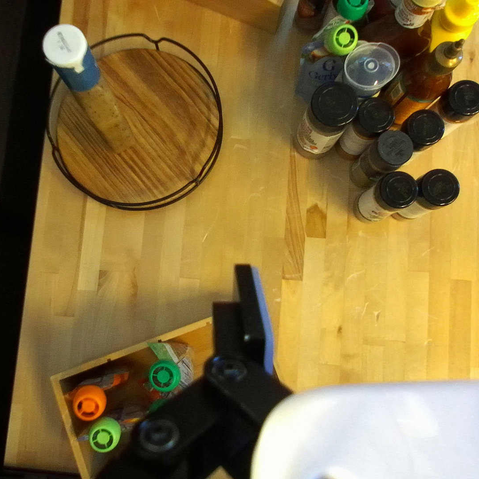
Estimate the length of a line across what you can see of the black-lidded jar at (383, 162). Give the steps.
Physical size ≈ 4.1 cm
Edge pixels: (368, 147), (392, 171)
Size in the image = √((392 − 368)² + (171 − 147)²) = 34 px
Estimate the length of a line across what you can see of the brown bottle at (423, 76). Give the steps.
Physical size ≈ 5.3 cm
Edge pixels: (411, 61), (439, 96)
Size in the image = √((439 − 411)² + (96 − 61)²) = 45 px
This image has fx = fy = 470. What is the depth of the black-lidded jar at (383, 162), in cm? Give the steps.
Distance = focal length × physical size / size in the image = 470 × 4.1 / 34 = 56.7 cm
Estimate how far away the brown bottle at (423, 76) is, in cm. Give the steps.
Distance = focal length × physical size / size in the image = 470 × 5.3 / 45 = 55.4 cm
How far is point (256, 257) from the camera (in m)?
0.646
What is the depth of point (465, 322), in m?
0.623
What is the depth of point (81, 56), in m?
0.439
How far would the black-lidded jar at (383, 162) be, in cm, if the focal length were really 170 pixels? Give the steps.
Distance = focal length × physical size / size in the image = 170 × 4.1 / 34 = 20.5 cm
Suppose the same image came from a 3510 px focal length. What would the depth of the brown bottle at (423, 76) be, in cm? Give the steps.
Distance = focal length × physical size / size in the image = 3510 × 5.3 / 45 = 413.4 cm
